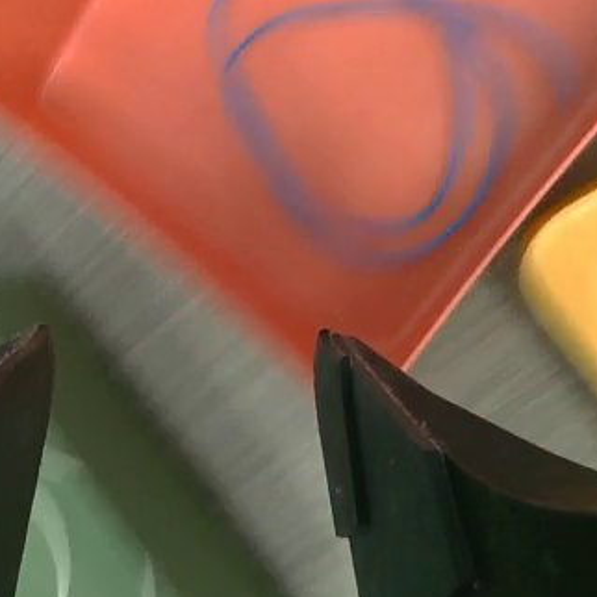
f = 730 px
Where's the green tray located at [106, 520] relative to the claw, left or right?
Answer: Left!
The yellow tray located at [592, 266] is to the right of the end effector, true? Answer yes or no.
Answer: yes
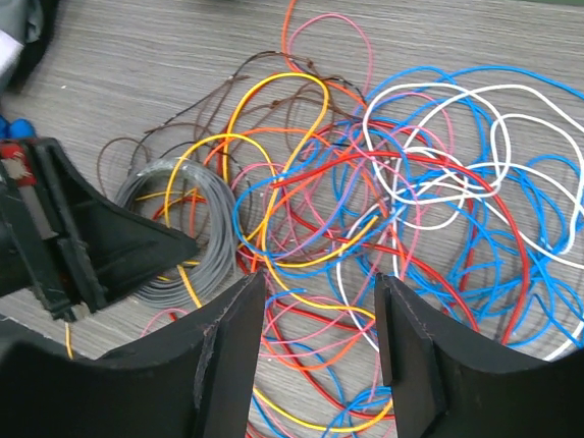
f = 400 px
Where's the grey coil located at [159, 294] relative to the claw, left or right?
Answer: Left!
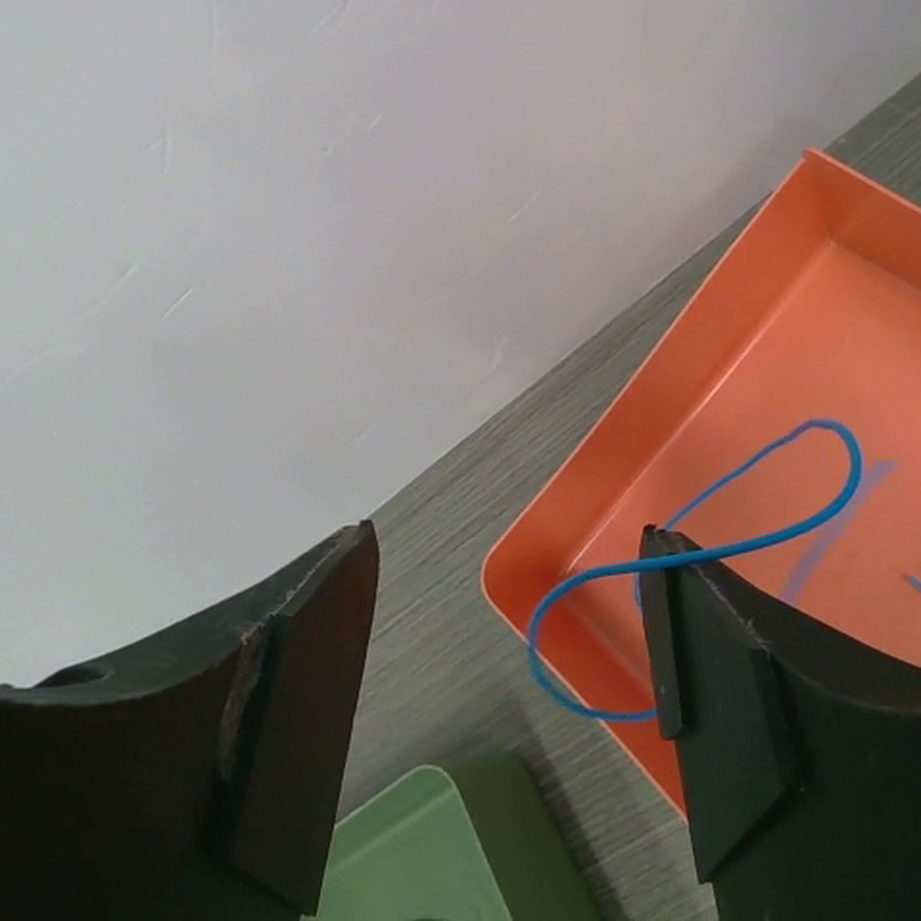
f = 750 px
Where's the green tray located at [488, 820] relative to the claw, left or right?
Answer: Left!
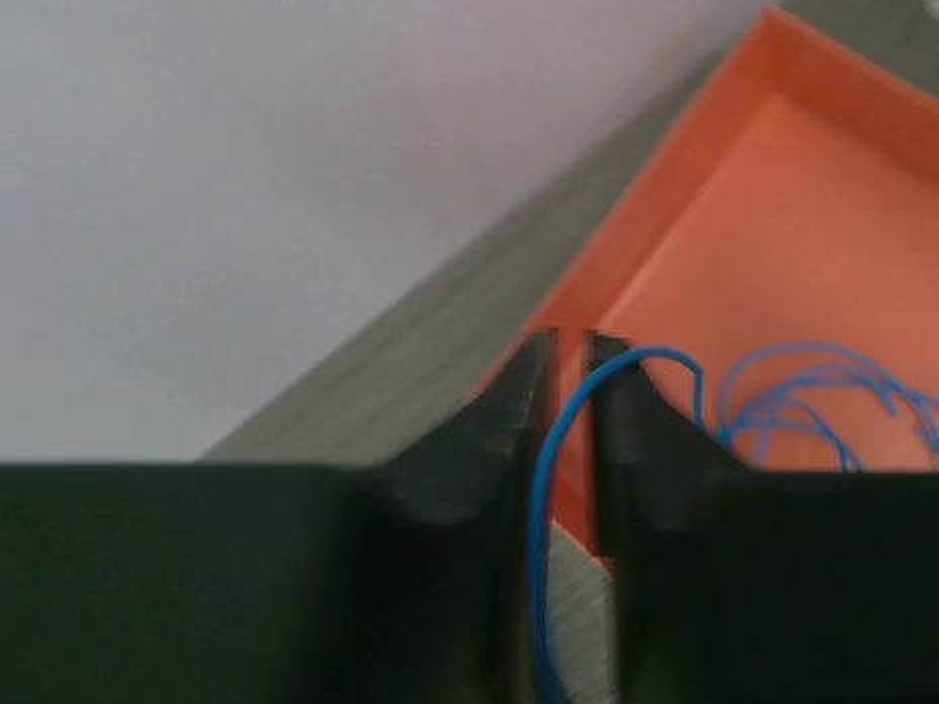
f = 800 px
Where's the shallow orange plastic tray located at [818, 203] relative to the claw, left or right?
Answer: Right!
